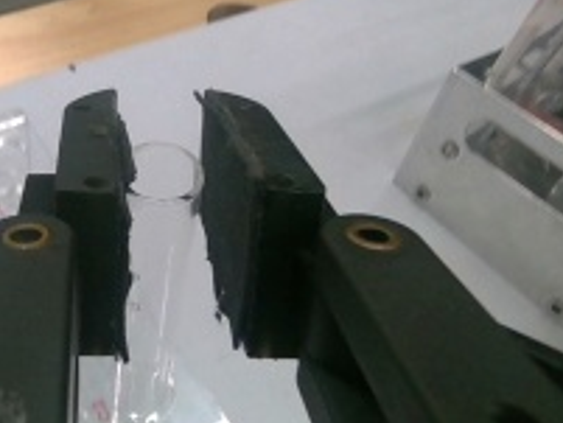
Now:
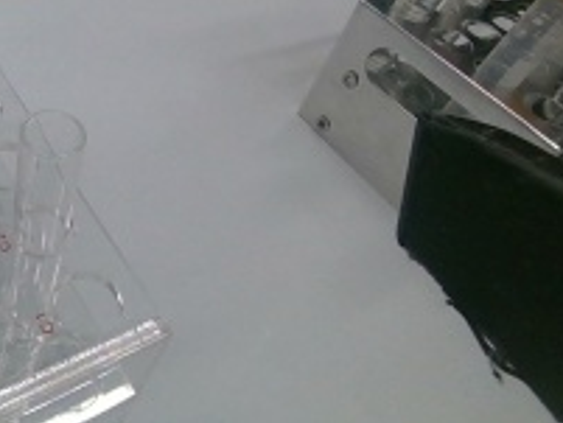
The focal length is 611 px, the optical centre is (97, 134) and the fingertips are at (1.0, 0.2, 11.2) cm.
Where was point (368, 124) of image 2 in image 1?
[474, 196]
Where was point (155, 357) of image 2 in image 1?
out of view
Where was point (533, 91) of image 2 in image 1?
out of view
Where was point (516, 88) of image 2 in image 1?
out of view
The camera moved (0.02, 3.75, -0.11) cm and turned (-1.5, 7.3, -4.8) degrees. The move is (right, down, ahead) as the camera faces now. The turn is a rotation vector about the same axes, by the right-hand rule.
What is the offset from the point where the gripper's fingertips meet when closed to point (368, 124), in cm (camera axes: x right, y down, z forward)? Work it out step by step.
Same point in image 1: (474, 196)
Lens distortion: small
Corrected for the turn = (474, 196) rotated by (1.5, -7.3, 4.8) degrees = (368, 202)
Shift in y = 202 - 124 = 78 px
Pixels from centre = 202 - 134 = 68 px
Depth = (focal length · move down - pixels from centre · move ahead) / shift = (611 · 3.75 - 68 · (-0.11)) / 78 = (2291.25 - (-7.48)) / 78 = 2298.73 / 78 = 29.5 cm
Right of the camera = (x - centre x) · depth / focal length = (368 - 97) · 29.5 / 611 = 13.1 cm
Down from the camera = (y - centre y) · depth / focal length = (124 - 134) · 29.5 / 611 = -0.5 cm
Offset = (right, down, depth) - fingertips = (13.1, -0.5, 29.5) - (1.0, 0.2, 11.2) = (12.1, -0.7, 18.3) cm
Is that point where the fingertips would close? no
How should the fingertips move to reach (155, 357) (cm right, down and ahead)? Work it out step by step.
Same point in image 1: out of view, so can't triangulate
Depth ≈ 15.1 cm
Right of the camera = (x - centre x) · depth / focal length = (155 - 97) · 15.1 / 611 = 1.4 cm
Down from the camera = (y - centre y) · depth / focal length = (357 - 134) · 15.1 / 611 = 5.5 cm
Offset = (right, down, depth) - fingertips = (1.4, 5.5, 15.1) - (1.0, 0.2, 11.2) = (0.4, 5.3, 3.9) cm
Is that point where the fingertips would close? no
